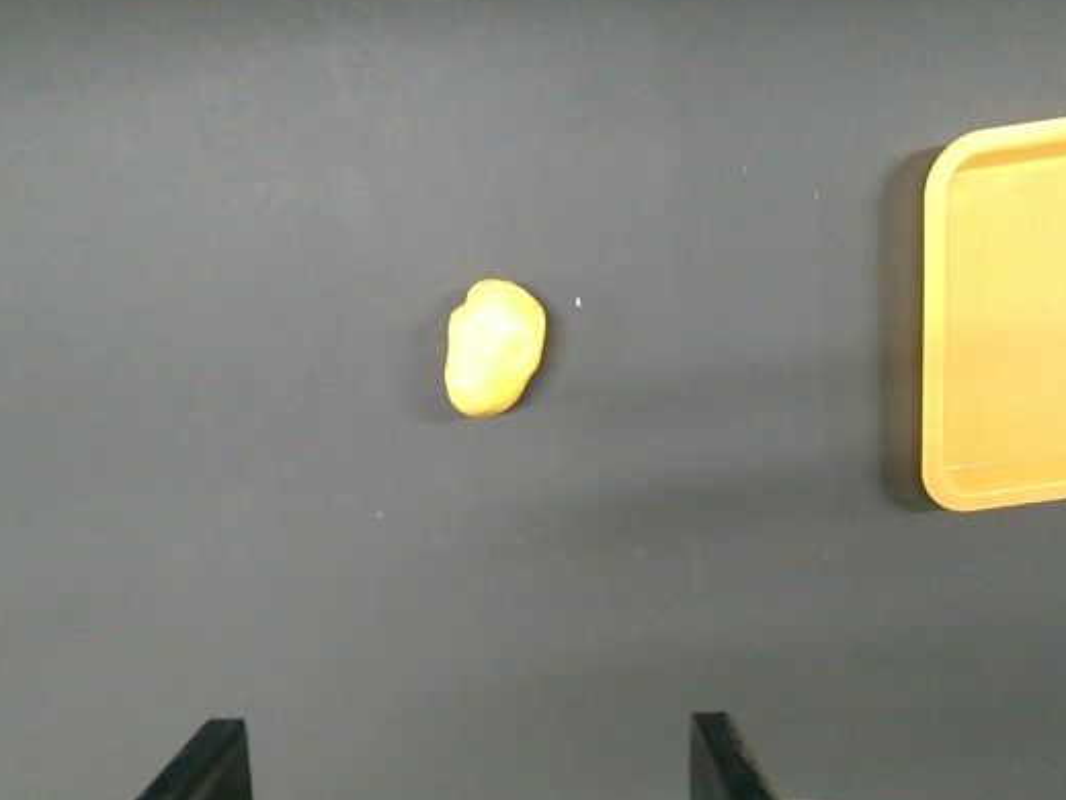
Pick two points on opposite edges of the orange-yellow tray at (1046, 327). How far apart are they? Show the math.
Real size ≈ 26.2 cm
Opposite edges: (1047, 122), (1047, 499)
Apparent size = 499 − 122 = 377 px
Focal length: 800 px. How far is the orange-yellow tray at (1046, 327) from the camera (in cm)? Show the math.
Depth = focal length × real size / apparent size = 800 × 26.2 / 377 = 55.6 cm
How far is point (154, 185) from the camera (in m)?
0.542
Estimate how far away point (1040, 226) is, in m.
0.545
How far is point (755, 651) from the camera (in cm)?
65.3
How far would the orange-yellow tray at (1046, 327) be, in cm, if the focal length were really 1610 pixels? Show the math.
Depth = focal length × real size / apparent size = 1610 × 26.2 / 377 = 111.9 cm
